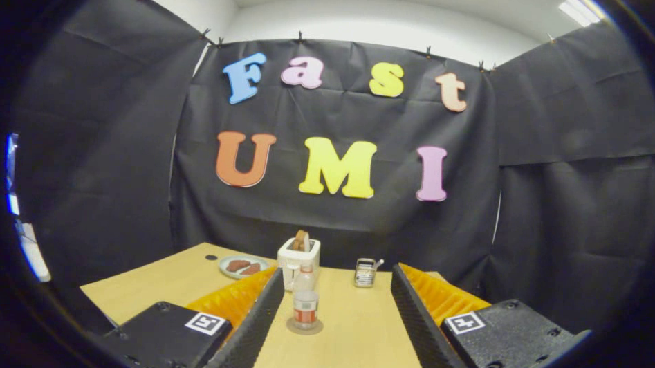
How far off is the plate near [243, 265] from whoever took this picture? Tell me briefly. From the viewpoint of this photo, the plate near [243, 265] is 77.9 cm away.
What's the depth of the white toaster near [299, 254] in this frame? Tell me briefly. The camera is separated from the white toaster near [299, 254] by 65.7 cm.
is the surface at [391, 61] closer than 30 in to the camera No.
